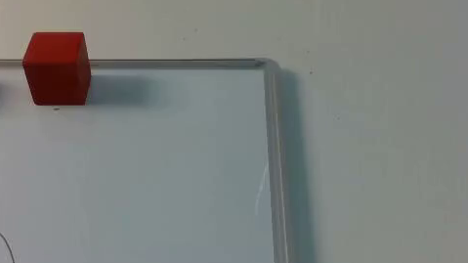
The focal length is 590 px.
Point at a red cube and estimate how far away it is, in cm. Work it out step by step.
Location: (57, 66)
Endpoints: (56, 32), (56, 105)
Apparent size = 105 − 32 = 73 px
Actual size ≈ 6.7 cm
Depth = focal length × actual size / apparent size = 590 × 6.7 / 73 = 54.2 cm
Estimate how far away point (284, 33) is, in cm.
66.1
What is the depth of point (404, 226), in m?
0.475
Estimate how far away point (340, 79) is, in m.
0.603
